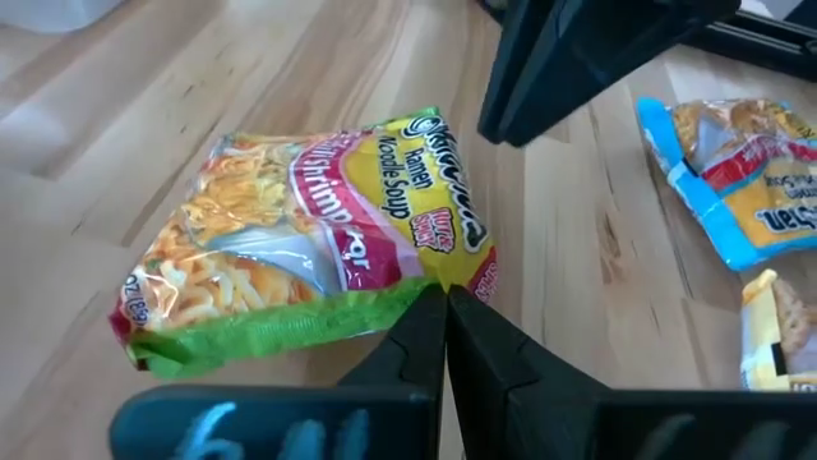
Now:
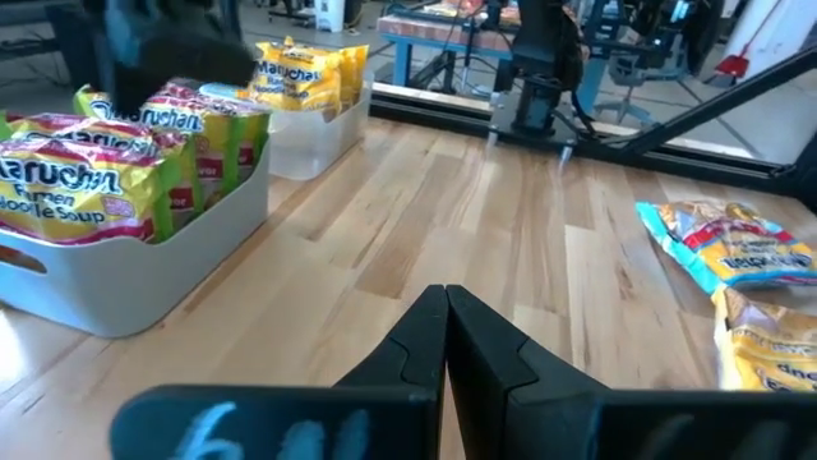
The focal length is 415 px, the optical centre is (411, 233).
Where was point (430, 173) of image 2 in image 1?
[317, 23]
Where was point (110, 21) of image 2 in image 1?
out of view
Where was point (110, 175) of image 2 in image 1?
out of view
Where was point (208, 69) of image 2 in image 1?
moved
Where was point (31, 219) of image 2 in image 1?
out of view
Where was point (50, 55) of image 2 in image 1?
out of view
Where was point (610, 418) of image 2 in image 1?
on the gripper
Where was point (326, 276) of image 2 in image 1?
[59, 266]
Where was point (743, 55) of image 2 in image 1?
out of view
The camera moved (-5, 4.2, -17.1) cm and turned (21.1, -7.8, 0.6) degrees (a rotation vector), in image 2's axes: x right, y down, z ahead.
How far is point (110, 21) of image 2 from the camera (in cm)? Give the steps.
Same point in image 1: out of view, so can't triangulate
Depth ≈ 17.9 cm
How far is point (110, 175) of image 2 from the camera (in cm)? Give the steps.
Same point in image 1: out of view, so can't triangulate
Depth ≈ 23.1 cm
